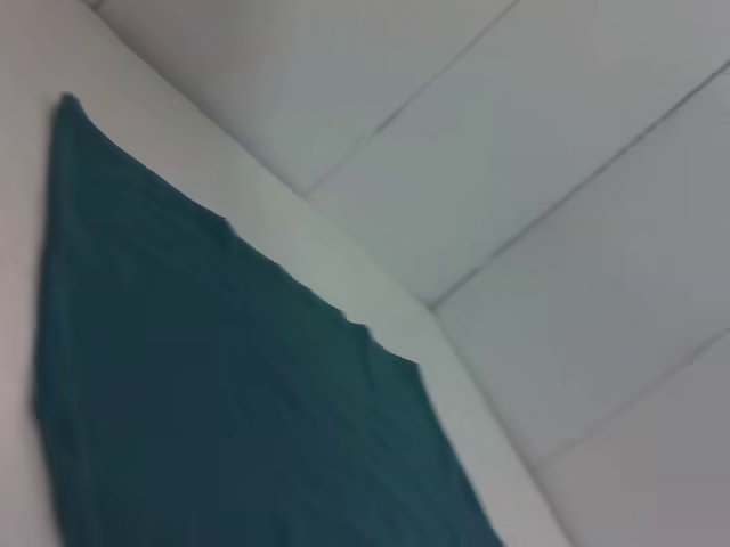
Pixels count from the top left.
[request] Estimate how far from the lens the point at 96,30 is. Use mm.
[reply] About 813 mm.
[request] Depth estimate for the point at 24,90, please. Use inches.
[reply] About 21.1 in.
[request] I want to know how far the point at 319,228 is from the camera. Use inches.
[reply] About 41.4 in.
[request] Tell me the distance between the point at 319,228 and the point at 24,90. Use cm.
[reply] About 55.6 cm.
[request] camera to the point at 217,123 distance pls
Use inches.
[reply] About 38.9 in.
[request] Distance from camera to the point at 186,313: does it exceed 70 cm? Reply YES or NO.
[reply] NO.
